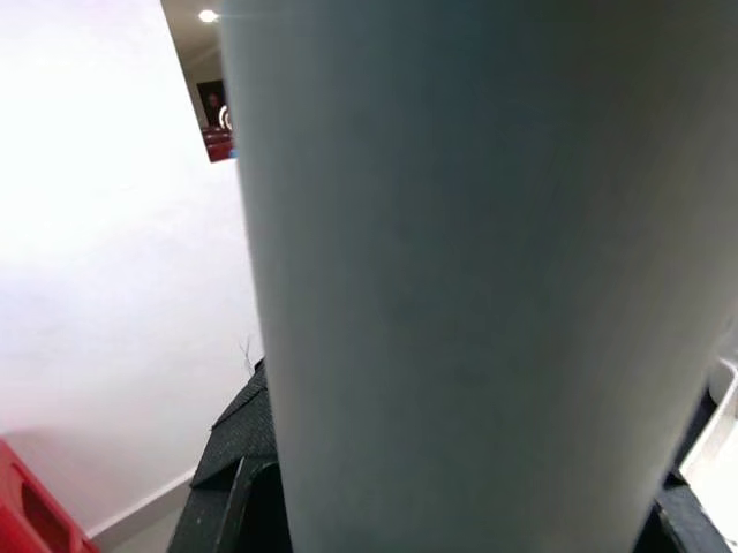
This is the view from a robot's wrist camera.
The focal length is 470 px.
[request] Determine whether the point at column 567, row 244 is positioned at a distance of less than 0.023 m from the camera. Yes or no?
[reply] no
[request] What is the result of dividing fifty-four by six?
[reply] Fifty-four divided by six is nine.
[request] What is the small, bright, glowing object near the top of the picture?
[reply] A ceiling light.
[request] The point at column 351, row 483 is how far from the camera?
[reply] The point at column 351, row 483 sits about 0.056 m away.
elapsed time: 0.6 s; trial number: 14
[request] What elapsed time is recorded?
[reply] 0.6 s.
[request] What's the depth of the point at pixel column 460, row 277 in this frame?
[reply] 0.042 m or so.
[request] Along the viewing direction, how far away is the point at column 351, row 392?
[reply] 0.050 m or so.
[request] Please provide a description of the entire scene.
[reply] A smooth grey object, blurred by its closeness to the camera, fills most of the view, with black gripper parts visible on either side of its lower end. Behind it on the left is a plain white wall with a skirting board, and a red object stands in the lower left corner. Near the top, a small part of another area with a bright ceiling light can be seen beyond the wall.
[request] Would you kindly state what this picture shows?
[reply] The picture shows a close view of a large, smooth grey object between black gripper parts in an indoor space with a white wall.
